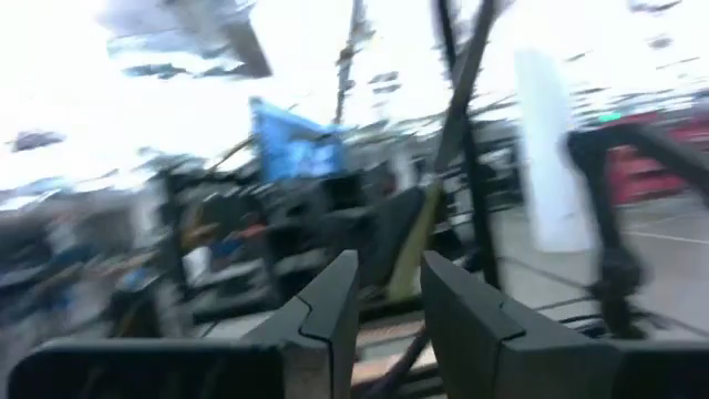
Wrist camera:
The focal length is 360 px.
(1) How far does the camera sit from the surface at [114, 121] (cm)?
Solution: About 369.3 cm.
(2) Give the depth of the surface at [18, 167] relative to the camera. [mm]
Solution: About 3507 mm.
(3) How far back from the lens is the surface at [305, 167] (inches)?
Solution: About 43.1 in.
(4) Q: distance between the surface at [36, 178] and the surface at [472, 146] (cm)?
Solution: About 455.1 cm.
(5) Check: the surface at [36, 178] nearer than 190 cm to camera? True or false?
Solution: False.
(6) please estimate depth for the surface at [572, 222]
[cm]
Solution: About 405.4 cm.
